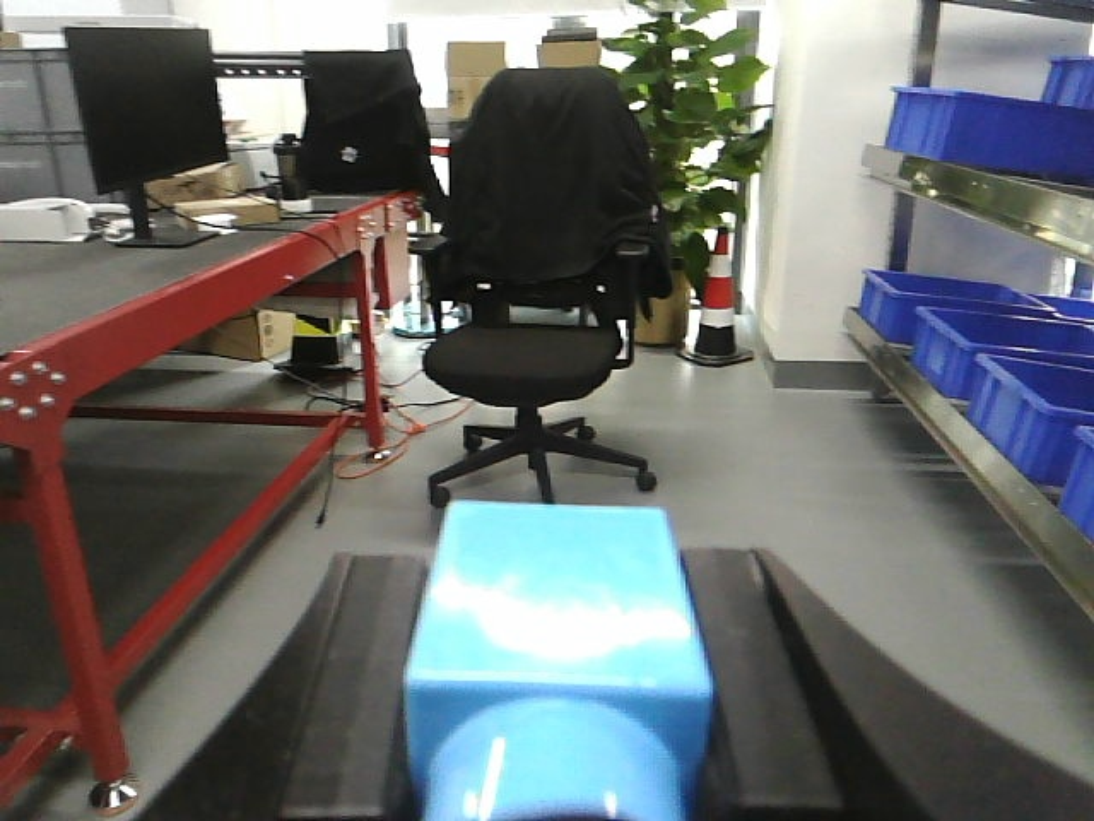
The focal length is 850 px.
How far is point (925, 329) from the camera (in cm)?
213.7
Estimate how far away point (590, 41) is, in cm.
314.8
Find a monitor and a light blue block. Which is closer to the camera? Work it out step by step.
Monitor: pixel (144, 105), depth ~ 177.4 cm
Light blue block: pixel (561, 643), depth ~ 8.2 cm
Comparison: 8.2 < 177.4
Closer to the camera: light blue block
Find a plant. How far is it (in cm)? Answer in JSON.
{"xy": [686, 86], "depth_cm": 302.4}
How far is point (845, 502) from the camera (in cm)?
218.7
